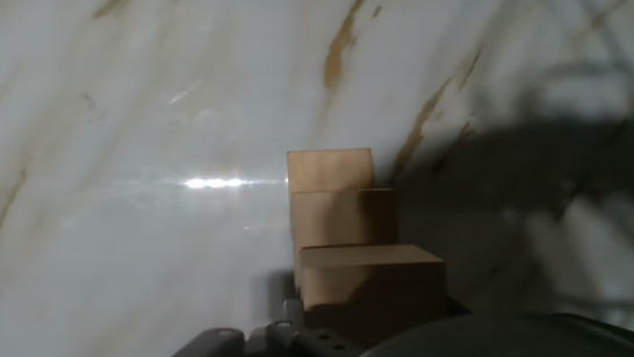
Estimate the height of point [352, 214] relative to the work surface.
11.6 centimetres.
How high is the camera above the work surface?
34.2 centimetres.
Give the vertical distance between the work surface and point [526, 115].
0.0 centimetres.
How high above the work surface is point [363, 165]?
4.7 centimetres.
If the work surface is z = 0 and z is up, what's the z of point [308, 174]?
4.7 centimetres.
